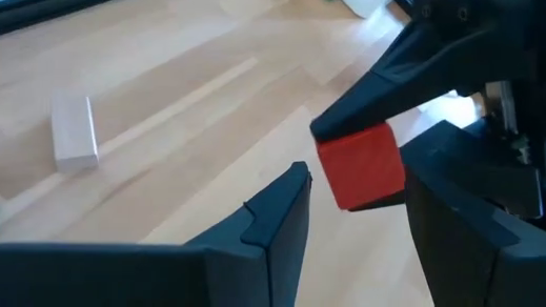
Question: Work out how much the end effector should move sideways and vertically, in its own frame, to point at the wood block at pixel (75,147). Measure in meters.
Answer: 0.222 m to the left, 0.064 m down

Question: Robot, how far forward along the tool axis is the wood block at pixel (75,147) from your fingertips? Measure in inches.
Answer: 6.5 in

